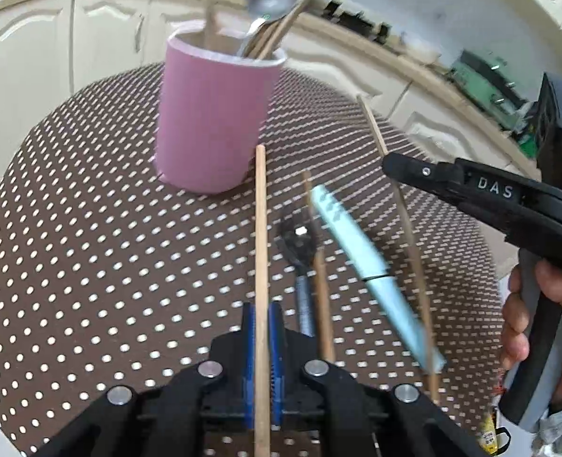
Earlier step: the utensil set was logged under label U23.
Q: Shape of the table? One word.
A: round
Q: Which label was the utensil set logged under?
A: U23
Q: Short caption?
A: Grippers and utensils at a kitchen table
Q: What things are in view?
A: cup, wooden sticks, spoon, light blue item, grippers, table, cabinets
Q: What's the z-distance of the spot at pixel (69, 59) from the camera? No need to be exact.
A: ~32 inches
